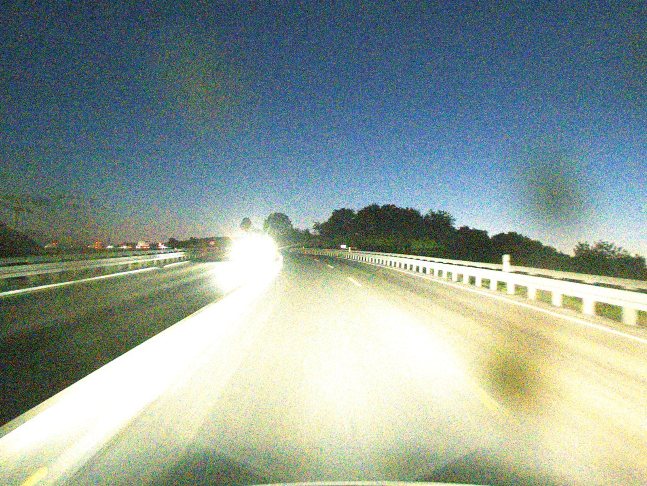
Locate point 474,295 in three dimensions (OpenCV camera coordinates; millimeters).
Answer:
(4548, 1505, 19560)

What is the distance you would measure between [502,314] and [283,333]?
5.68 meters

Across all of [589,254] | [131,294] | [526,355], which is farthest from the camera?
[589,254]

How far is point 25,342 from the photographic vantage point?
9.92 meters

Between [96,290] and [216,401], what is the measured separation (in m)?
14.5

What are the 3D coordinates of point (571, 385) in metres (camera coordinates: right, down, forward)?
(2.77, 1.51, 7.21)

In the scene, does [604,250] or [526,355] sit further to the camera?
[604,250]

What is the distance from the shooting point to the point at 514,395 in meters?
6.64

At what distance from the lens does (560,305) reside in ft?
53.7

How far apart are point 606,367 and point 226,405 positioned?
4979 mm

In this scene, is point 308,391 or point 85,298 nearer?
point 308,391

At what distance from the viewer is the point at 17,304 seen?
1557cm

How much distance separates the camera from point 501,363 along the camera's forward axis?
848 centimetres

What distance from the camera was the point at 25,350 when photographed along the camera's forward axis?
9.20 m

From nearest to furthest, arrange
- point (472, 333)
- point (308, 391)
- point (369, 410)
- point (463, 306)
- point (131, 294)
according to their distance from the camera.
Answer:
point (369, 410)
point (308, 391)
point (472, 333)
point (463, 306)
point (131, 294)

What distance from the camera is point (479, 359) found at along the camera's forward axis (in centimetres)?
871

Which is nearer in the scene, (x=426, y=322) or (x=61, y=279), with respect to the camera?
(x=426, y=322)

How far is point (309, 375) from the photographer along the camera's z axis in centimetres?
753

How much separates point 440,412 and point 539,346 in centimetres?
442

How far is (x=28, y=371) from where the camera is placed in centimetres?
770

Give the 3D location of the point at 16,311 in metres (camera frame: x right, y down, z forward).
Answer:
(-6.50, 1.37, 14.03)

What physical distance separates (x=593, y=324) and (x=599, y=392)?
633cm

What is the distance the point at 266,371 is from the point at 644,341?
6406mm
